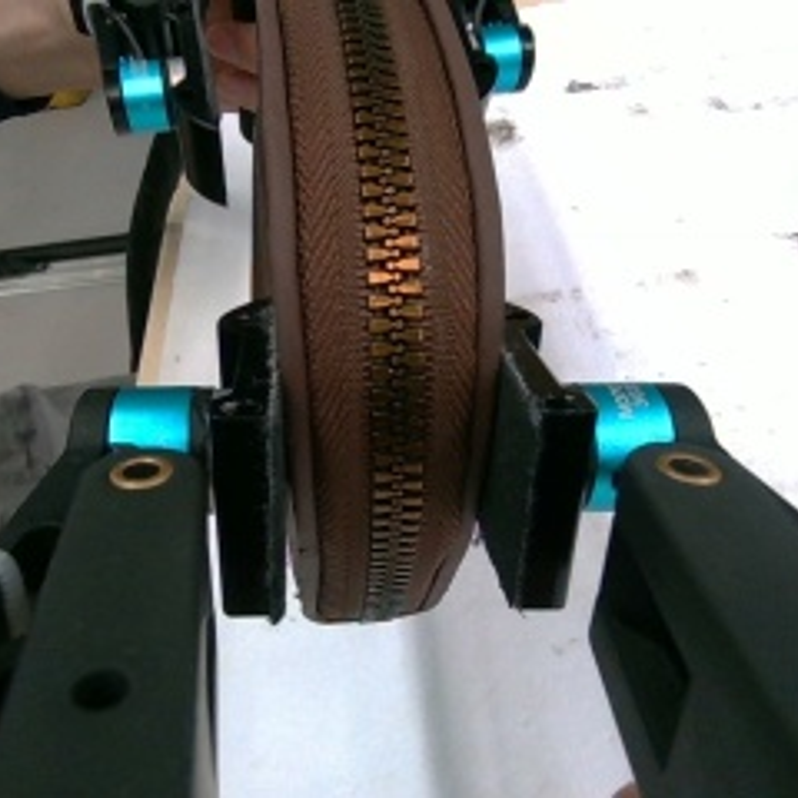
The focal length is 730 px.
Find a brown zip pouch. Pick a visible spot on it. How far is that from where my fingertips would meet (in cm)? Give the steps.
Where the fingertips would meet: at (373, 440), depth ≈ 11.2 cm
Brown zip pouch: at (377, 184), depth ≈ 9.0 cm
Ahead = object depth − fingertip depth = 9.0 − 11.2 = -2.2 cm
Right of the fingertips ≈ -0.1 cm
Down from the fingertips ≈ -3.3 cm
Total distance = √(ahead² + right² + down²) = √((-2.2)² + (-0.1)² + (-3.3)²) = 4.0 cm
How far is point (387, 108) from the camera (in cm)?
9.2
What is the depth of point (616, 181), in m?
0.33
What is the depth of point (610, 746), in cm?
16.8
